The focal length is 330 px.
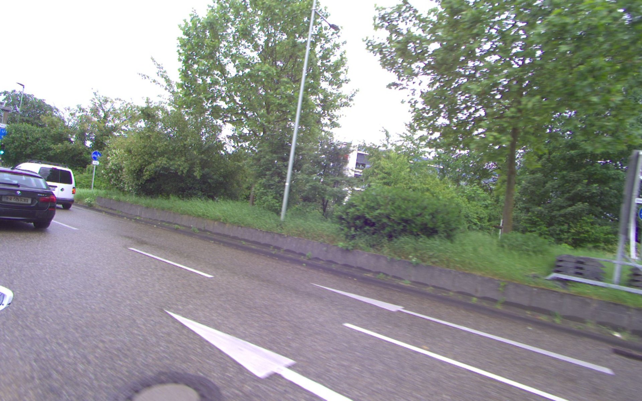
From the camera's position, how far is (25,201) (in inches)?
294

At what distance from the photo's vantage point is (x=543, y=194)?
22.0 meters

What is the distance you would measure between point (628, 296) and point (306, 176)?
26.9 feet

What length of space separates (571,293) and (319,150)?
828cm

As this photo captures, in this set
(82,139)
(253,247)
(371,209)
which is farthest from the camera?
(82,139)

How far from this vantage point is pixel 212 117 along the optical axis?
609 inches

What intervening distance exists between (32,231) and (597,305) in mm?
12884

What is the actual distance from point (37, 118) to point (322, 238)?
35.0 metres

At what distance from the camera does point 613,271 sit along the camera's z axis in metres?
7.10

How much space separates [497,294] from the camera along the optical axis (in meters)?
7.11

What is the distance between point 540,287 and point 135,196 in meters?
17.0

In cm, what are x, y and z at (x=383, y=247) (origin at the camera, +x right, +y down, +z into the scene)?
(170, 101, 915)

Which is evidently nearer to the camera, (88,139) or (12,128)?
(12,128)

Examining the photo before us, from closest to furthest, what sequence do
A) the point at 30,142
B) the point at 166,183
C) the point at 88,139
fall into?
the point at 166,183 < the point at 30,142 < the point at 88,139

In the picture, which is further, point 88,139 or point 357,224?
point 88,139

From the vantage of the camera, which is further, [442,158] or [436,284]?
[442,158]

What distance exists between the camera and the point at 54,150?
94.3 feet

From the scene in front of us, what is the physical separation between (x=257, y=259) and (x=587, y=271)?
24.9ft

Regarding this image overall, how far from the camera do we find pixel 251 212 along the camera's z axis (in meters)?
11.9

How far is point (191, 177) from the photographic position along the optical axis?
15197 mm

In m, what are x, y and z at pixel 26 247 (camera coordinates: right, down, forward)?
(-5.85, 0.72, 6.53)

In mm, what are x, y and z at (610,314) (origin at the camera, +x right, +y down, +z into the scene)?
(5326, 1866, 6104)

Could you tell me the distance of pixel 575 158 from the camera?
67.8 ft
